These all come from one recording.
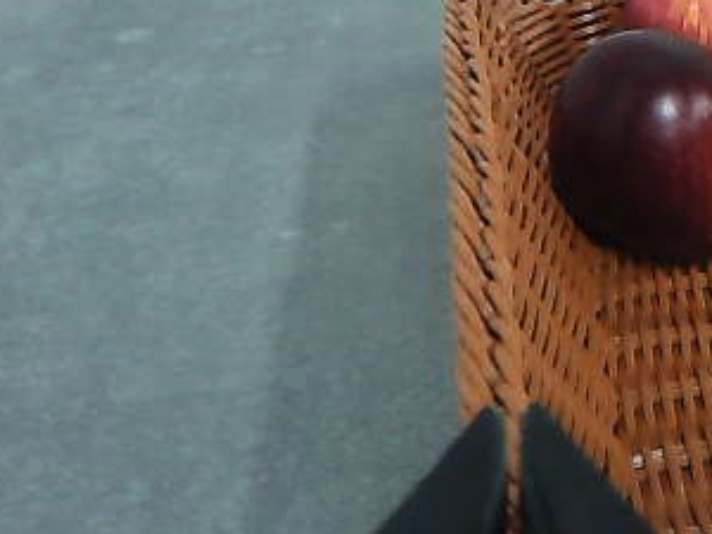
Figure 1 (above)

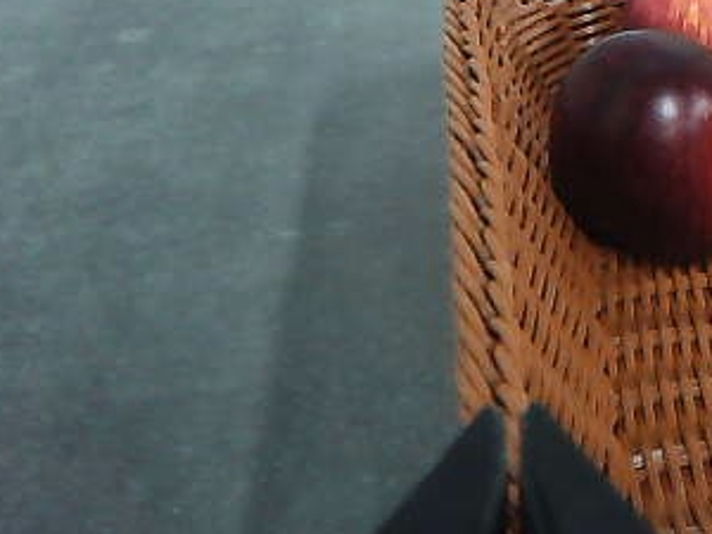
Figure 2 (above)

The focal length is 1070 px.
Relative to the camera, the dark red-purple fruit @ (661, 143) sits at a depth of 28 centimeters.
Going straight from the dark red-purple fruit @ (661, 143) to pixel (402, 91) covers 18 centimeters.
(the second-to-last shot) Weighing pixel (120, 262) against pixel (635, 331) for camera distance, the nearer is pixel (635, 331).
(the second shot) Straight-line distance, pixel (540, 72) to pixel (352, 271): 10 centimeters.
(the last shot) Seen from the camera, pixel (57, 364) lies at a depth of 34 centimeters.
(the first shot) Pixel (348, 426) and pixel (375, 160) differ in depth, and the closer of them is pixel (348, 426).
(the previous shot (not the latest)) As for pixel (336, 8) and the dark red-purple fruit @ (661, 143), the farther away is pixel (336, 8).
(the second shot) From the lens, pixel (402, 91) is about 45 centimeters away.
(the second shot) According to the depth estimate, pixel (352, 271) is 36 centimeters from the camera.
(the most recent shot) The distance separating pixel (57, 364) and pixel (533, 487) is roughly 26 centimeters.
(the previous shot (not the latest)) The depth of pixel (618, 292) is 31 centimeters.
